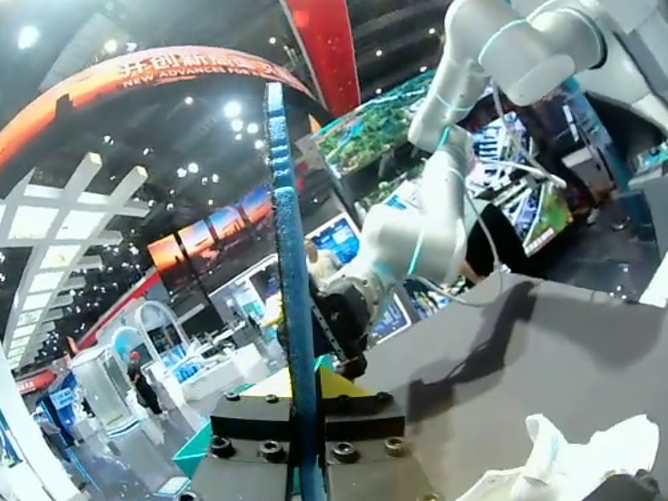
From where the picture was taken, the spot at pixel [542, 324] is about 0.44 meters away.
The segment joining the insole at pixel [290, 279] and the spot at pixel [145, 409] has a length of 6.41 meters.
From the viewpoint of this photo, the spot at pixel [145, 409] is 4.11 meters away.
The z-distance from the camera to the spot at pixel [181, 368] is 4.86 meters.
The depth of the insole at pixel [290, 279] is 0.08 meters.
